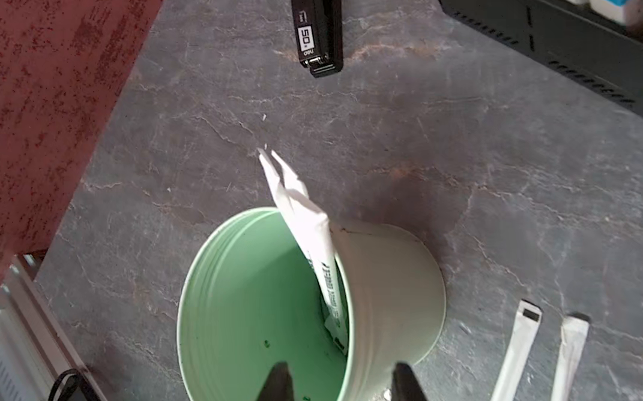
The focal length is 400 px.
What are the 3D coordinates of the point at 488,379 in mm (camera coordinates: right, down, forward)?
(117, 114, 286)

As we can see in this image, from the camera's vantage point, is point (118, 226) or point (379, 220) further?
point (118, 226)

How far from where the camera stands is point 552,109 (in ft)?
0.910

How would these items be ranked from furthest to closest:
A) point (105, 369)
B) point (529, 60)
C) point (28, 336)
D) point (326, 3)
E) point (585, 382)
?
1. point (28, 336)
2. point (105, 369)
3. point (326, 3)
4. point (529, 60)
5. point (585, 382)

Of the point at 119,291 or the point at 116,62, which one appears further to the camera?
the point at 116,62

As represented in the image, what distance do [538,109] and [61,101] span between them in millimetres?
572

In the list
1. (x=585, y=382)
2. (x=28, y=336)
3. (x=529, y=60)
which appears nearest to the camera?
(x=585, y=382)

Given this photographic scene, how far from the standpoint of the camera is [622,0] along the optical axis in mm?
173

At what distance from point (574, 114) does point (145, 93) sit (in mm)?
468

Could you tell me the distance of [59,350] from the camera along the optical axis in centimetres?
53.3

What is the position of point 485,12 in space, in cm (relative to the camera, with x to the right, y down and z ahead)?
(11.6, -12.4, 26.7)

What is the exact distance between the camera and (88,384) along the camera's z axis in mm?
496

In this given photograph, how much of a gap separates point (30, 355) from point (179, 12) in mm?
449

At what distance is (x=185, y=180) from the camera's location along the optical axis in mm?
457

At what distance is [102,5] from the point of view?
1.725 ft

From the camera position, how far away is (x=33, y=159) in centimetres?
56.1

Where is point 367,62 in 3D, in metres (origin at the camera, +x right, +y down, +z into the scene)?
(0.043, -0.119, 0.356)

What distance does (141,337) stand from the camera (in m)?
0.463

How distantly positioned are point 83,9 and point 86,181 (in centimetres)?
20.5

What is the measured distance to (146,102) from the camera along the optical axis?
50.7 centimetres

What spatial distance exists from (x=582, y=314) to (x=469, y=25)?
0.212m

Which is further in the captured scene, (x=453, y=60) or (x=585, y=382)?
(x=453, y=60)

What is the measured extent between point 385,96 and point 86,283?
424mm
